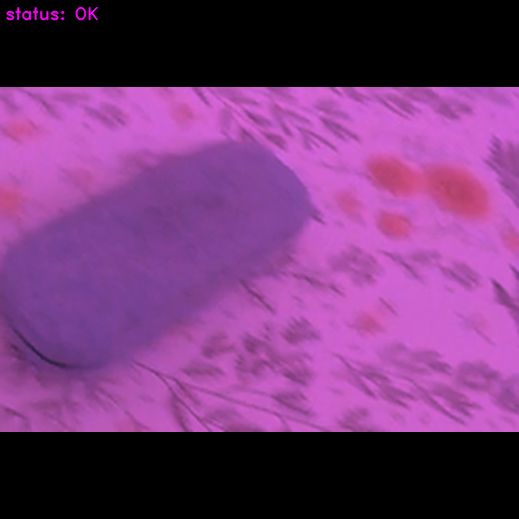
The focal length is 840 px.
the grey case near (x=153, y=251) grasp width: 6.2 cm
